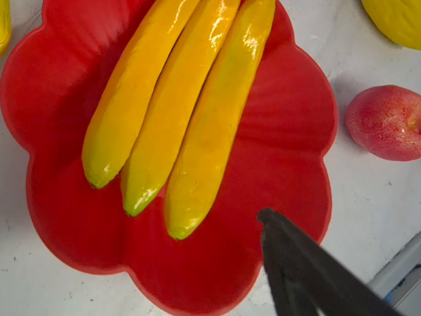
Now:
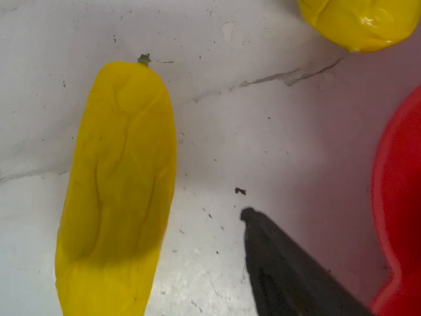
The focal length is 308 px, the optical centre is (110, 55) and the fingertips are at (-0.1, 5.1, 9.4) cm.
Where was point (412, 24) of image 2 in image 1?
[4, 34]
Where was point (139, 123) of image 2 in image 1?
out of view
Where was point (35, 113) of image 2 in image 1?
out of view
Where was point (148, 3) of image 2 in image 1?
out of view
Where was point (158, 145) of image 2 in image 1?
out of view
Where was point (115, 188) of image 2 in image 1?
out of view
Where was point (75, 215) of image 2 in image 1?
out of view
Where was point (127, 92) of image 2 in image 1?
out of view
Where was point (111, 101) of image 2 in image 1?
out of view
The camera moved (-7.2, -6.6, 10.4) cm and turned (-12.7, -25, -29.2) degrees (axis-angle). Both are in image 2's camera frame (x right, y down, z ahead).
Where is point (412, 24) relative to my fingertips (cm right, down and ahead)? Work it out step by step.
In image 1: (4, 34)
Lens distortion: small
With the camera's turn undone = (4, 34) rotated by (12.7, 25, 29.2) degrees = (177, -49)
Parallax in x = 177 - 412 = -235 px
Pixels from centre = 177 - 110 = 67 px
Depth = (focal length * move right - pixels from centre * move ahead) / parallax = (308 * (-7.2) - 67 * 10.4) / (-235) = (-2217.6 - 696.8) / (-235) = -2914.4 / (-235) = 12.4 cm
Right of the camera = (x - centre x) * depth / focal length = (412 - 110) * 12.4 / 308 = 12.2 cm
Down from the camera = (y - centre y) * depth / focal length = (24 - 55) * 12.4 / 308 = -1.2 cm
From the fingertips = (right, down, depth) - fingertips = (12.2, -1.2, 12.4) - (-0.1, 5.1, 9.4) = (12.3, -6.3, 3.0) cm
Between the fingers? no
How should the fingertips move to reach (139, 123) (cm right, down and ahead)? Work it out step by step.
In image 1: out of view, so can't triangulate
Depth by eye ~ 13.0 cm
Right of the camera ~ 1.2 cm
Down from the camera ~ 2.7 cm
From the fingertips = (right, down, depth) - fingertips = (1.2, 2.7, 13.0) - (-0.1, 5.1, 9.4) = (1.3, -2.4, 3.6) cm
Between the fingers? no
